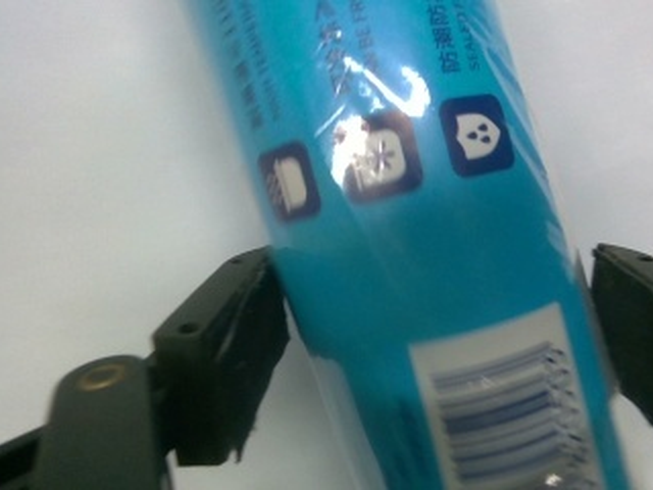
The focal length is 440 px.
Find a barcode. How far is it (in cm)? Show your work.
Position in the image: (507, 415)
Edge pixels: (436, 436), (580, 398)
Apparent size = √((580 − 436)² + (436 − 398)²) = 149 px
True size ≈ 2.3 cm
Depth = focal length × true size ÷ apparent size = 440 × 2.3 ÷ 149 = 6.8 cm
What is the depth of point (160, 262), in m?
0.11
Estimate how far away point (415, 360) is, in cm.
6.6
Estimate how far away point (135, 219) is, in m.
0.11
